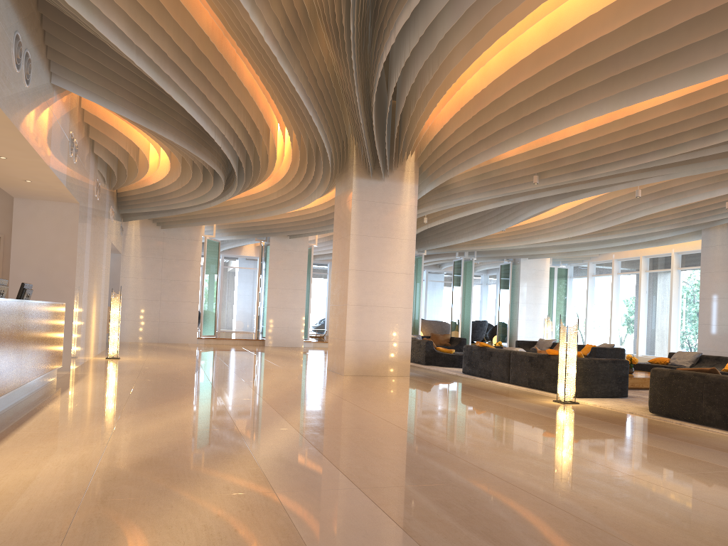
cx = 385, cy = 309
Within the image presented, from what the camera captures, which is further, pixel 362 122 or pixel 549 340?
pixel 549 340

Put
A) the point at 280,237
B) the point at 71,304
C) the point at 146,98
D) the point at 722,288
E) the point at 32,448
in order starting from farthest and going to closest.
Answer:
the point at 280,237 > the point at 722,288 > the point at 71,304 > the point at 146,98 > the point at 32,448

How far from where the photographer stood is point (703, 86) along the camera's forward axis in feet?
24.4

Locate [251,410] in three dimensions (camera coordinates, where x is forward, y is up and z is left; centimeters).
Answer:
(661, -106, 141)

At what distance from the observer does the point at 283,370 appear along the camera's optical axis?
11.6 m

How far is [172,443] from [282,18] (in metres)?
3.90

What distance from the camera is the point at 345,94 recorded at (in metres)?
8.29

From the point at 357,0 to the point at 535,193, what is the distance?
22.8 ft

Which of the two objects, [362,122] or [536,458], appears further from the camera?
[362,122]

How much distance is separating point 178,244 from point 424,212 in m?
8.81

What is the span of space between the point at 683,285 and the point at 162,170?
15212 mm

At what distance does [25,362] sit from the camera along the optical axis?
21.5 ft

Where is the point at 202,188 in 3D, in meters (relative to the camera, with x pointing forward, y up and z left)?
(13.96, 2.67, 4.06)

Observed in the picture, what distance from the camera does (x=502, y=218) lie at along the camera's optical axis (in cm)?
1603

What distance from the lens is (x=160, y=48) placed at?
21.9 feet

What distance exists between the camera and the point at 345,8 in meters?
5.70

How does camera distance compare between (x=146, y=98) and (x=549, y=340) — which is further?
(x=549, y=340)

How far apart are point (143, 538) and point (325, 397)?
5241mm

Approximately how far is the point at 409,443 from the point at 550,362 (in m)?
5.04

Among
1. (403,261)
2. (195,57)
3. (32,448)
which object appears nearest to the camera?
(32,448)

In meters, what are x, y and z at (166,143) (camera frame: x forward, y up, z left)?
(10.84, 2.86, 3.78)

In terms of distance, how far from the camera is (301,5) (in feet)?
19.6

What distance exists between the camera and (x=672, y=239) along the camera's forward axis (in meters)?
17.4
